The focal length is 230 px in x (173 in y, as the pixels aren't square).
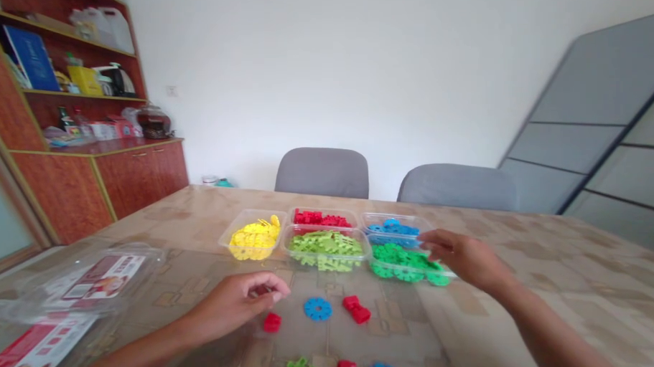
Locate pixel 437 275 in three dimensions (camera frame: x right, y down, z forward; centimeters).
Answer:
(19.6, 22.1, 42.3)

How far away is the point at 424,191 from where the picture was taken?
83.8cm

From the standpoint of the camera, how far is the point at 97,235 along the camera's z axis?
0.431 meters

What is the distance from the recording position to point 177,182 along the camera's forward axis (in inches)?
66.17

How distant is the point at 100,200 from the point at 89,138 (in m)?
0.552

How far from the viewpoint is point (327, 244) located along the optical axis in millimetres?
408

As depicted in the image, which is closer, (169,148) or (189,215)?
(189,215)

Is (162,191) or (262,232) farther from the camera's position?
(162,191)

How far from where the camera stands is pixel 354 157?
3.368 feet

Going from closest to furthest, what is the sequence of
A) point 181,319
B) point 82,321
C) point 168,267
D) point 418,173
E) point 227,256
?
point 181,319 → point 82,321 → point 168,267 → point 227,256 → point 418,173

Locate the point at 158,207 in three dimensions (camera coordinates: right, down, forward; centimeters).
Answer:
(-46.1, 8.7, 57.3)

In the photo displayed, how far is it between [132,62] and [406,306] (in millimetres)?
2134

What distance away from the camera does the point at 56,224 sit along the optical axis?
46.10 inches

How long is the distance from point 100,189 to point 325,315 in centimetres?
140.9

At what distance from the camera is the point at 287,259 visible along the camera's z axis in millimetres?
418

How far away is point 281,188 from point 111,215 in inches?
40.32

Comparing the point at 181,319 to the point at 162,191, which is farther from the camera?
the point at 162,191

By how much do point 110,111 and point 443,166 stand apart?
2026mm

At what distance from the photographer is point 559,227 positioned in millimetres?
726

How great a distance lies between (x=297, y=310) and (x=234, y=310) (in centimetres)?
11.7

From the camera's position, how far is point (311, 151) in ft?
3.273

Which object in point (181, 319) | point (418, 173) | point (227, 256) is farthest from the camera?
point (418, 173)

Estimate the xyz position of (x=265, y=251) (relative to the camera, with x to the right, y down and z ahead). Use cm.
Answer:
(-11.9, 17.3, 41.8)
